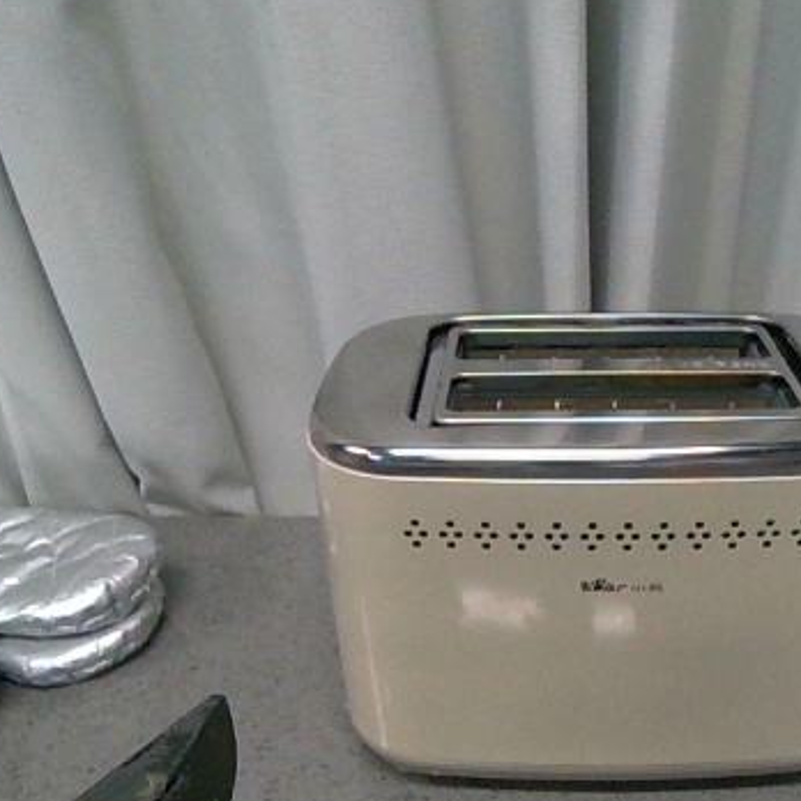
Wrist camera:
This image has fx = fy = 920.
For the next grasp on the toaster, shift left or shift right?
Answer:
right
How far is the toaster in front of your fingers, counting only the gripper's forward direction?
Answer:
21.8 cm
